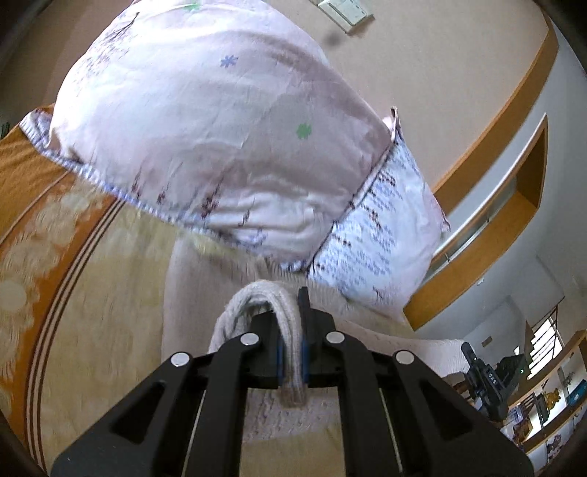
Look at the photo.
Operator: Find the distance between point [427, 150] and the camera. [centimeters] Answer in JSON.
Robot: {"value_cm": 50.6}
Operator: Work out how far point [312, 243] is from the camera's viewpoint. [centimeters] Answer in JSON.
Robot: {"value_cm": 39.8}
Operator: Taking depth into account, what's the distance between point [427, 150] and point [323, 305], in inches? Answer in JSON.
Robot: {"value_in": 19.4}
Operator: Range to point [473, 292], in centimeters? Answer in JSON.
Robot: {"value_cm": 152.3}
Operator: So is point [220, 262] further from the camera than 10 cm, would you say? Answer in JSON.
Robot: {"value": true}
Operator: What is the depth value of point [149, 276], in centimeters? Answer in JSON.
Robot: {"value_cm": 20.9}
